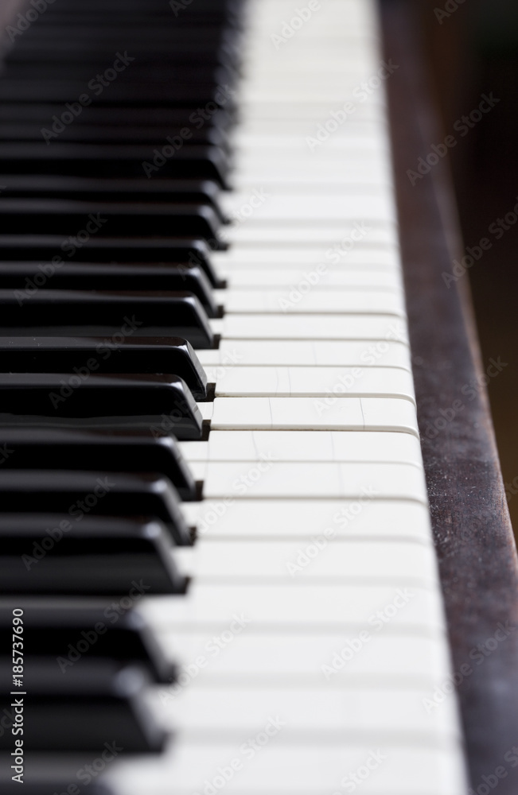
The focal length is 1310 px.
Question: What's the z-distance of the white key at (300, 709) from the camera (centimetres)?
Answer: 22.2

